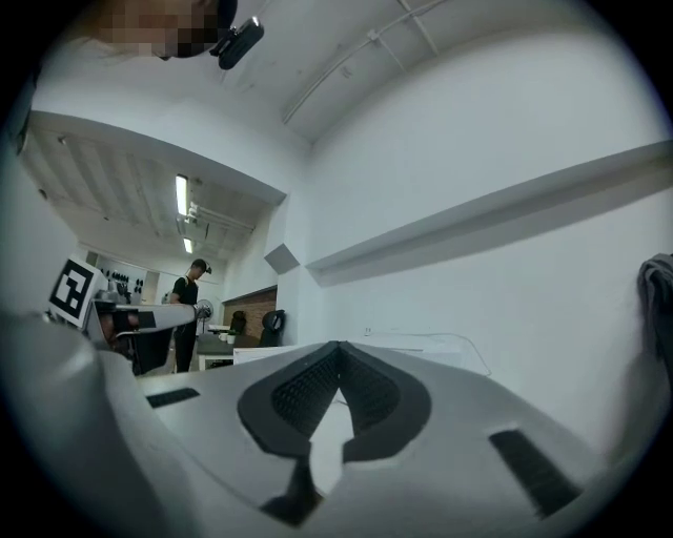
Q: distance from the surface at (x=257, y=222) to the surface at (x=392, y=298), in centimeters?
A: The vector from the surface at (x=257, y=222) to the surface at (x=392, y=298) has a length of 315.3 cm.
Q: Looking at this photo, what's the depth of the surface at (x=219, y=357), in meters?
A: The surface at (x=219, y=357) is at a depth of 1.012 m.
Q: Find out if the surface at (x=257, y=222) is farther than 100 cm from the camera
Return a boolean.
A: true
